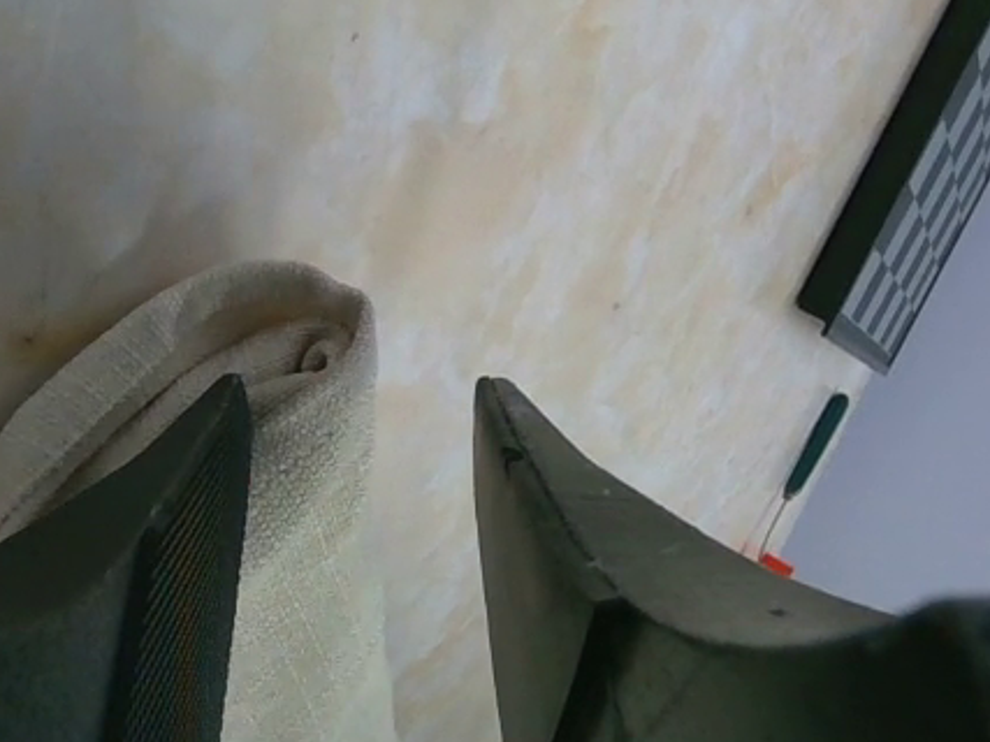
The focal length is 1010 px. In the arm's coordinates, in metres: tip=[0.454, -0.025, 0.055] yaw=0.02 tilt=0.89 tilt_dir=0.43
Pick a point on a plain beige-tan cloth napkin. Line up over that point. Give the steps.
Plain beige-tan cloth napkin: at (267, 321)
Going straight down, the gripper lands at: (315, 377)
Error right in the picture ≈ 0.002 m
Error up in the picture ≈ 0.004 m
Picture right, in the arm's axes = (cos(yaw), sin(yaw)) = (cos(0.02), sin(0.02)) = (1.000, 0.020)
Picture up, in the arm's axes = (-sin(yaw), cos(yaw)) = (-0.020, 1.000)
Move = error right × picture right + error up × picture up = 0.002 × (1.000, 0.020) + 0.004 × (-0.020, 1.000) = (0.002, 0.004) m
Goal = tip + move = (0.454, -0.025) + (0.002, 0.004) = (0.456, -0.021) m
Distance to move = √(0.002² + 0.004²) = 0.004 m
Lined up before moving (within 0.02 m)? 0.004 < 0.02, so yes
